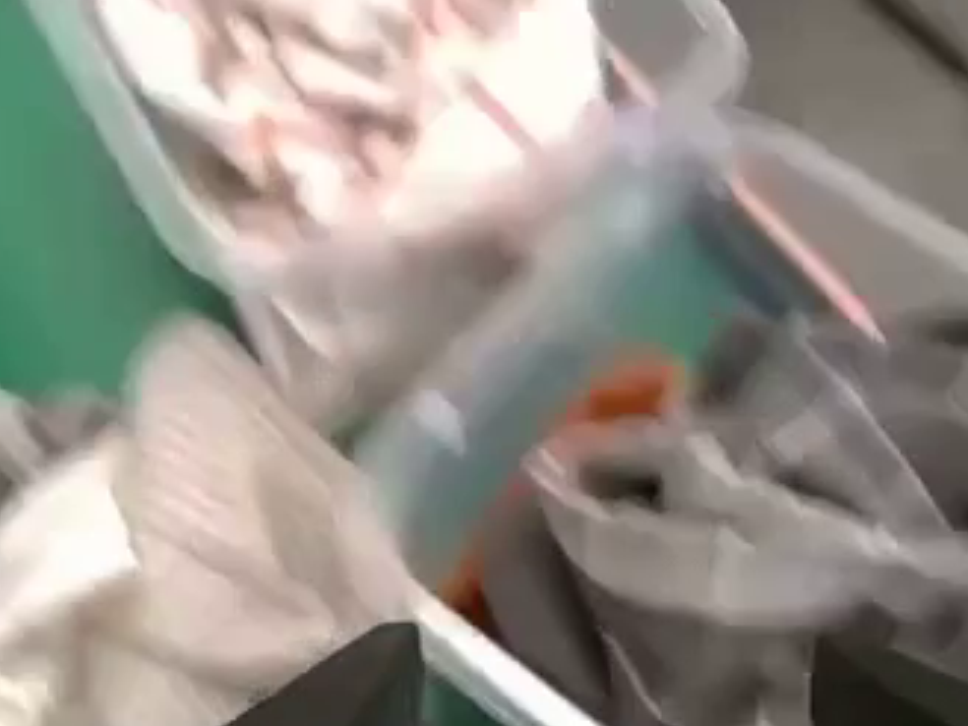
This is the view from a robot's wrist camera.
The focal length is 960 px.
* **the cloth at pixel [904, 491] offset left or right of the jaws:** 8.9 cm to the right
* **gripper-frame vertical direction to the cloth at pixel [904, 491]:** down
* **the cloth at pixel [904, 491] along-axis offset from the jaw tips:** 14.5 cm
